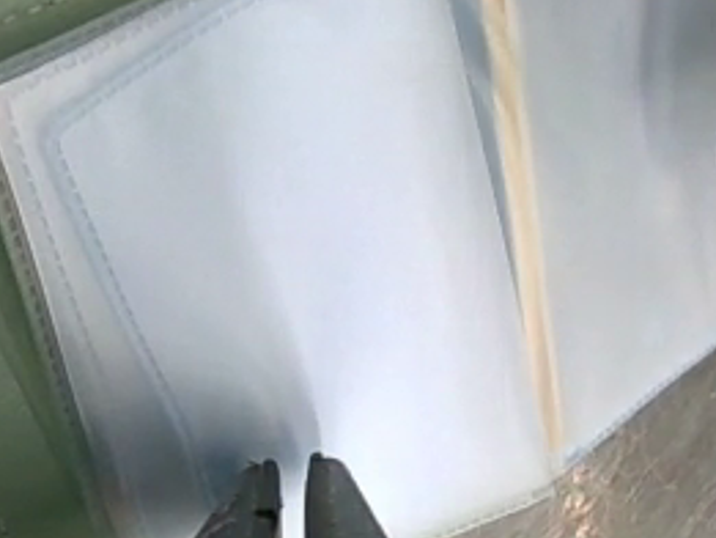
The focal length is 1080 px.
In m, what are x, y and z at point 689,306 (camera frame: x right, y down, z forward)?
(0.058, 0.007, 0.192)

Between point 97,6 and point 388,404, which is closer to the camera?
point 97,6

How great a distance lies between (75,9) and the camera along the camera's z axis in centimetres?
11.6

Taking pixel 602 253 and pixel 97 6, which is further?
pixel 602 253

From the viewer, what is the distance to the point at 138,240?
125mm

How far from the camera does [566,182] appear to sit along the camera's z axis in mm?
163

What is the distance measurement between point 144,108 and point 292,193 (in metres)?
0.02

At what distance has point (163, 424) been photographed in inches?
5.33

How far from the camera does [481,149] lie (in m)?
0.15

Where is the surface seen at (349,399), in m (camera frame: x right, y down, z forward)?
(-0.001, 0.018, 0.151)

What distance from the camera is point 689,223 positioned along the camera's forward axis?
7.28 inches

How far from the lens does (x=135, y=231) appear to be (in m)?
0.12

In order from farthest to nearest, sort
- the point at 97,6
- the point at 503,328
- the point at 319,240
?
the point at 503,328 > the point at 319,240 > the point at 97,6

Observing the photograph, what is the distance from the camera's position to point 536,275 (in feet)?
0.54

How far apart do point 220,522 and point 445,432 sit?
52 millimetres

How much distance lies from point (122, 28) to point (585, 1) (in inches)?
2.78

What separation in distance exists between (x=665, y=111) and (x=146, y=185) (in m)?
0.09

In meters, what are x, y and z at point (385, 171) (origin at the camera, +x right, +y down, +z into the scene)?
(0.003, -0.013, 0.143)

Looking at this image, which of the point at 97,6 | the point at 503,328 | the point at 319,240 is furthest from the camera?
the point at 503,328

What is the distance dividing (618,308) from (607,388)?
1.4cm

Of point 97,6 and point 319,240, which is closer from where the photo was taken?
point 97,6

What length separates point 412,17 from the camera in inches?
5.48
